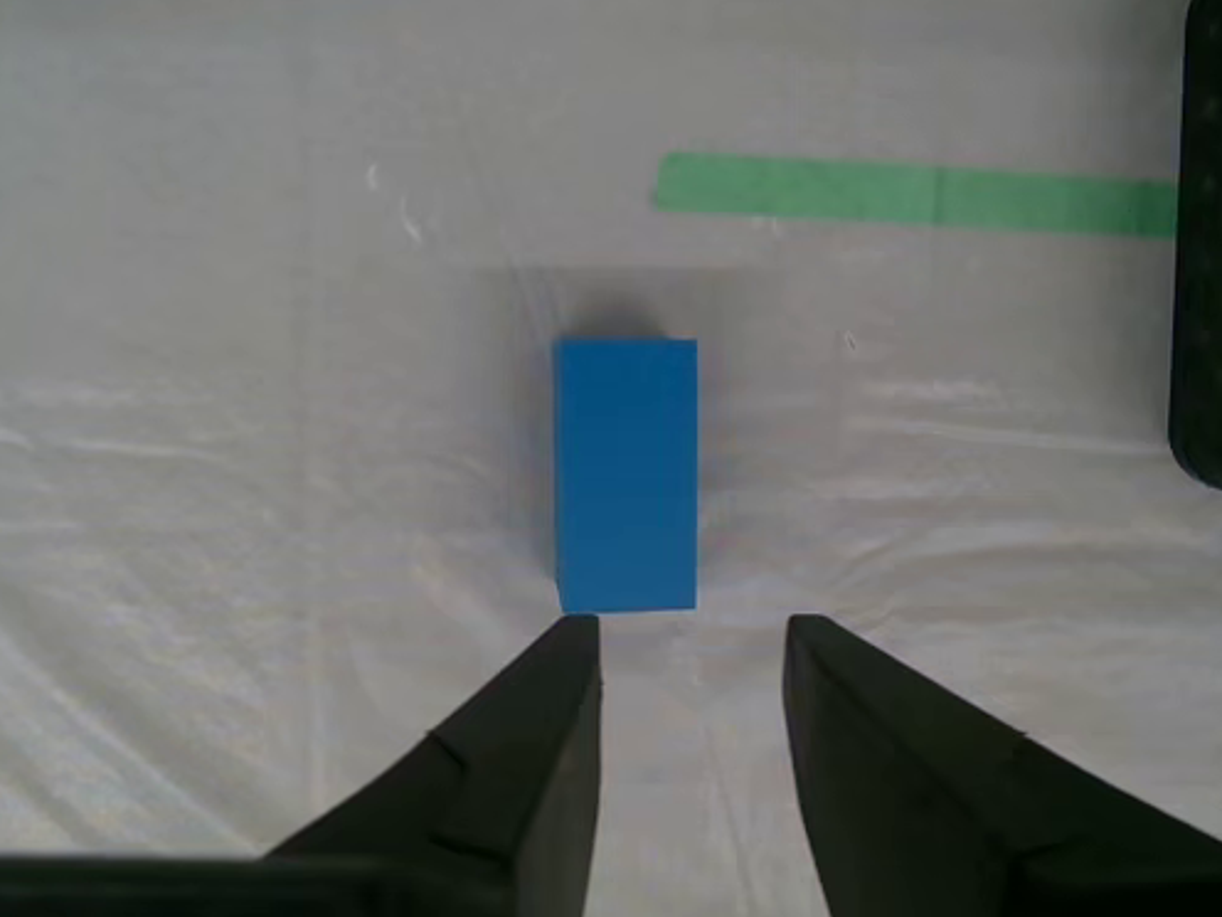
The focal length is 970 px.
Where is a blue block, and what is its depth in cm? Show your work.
Location: (624, 390)
Opposite edges: (625, 341), (625, 610)
Size in the image = 610 - 341 = 269 px
True size ≈ 7.8 cm
Depth = focal length * true size / size in the image = 970 * 7.8 / 269 = 28.1 cm
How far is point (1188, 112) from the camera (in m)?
0.311
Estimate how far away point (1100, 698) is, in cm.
34.4
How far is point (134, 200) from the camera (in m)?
0.290
